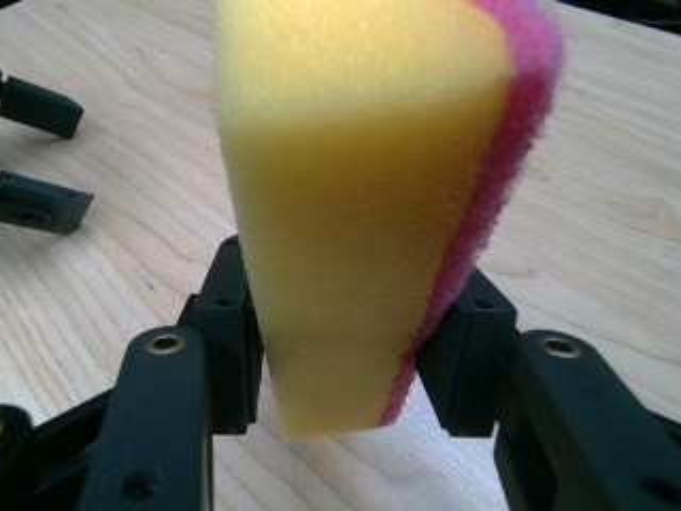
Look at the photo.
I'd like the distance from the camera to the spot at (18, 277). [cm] About 20.3 cm from the camera.
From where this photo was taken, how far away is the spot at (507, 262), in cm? I'd say 21.1 cm.
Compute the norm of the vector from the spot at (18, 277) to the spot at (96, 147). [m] ~0.094 m
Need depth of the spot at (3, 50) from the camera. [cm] The camera is 33.3 cm from the spot at (3, 50).
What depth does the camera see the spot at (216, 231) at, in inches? Estimated at 8.7 in.
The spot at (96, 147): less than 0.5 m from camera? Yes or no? yes
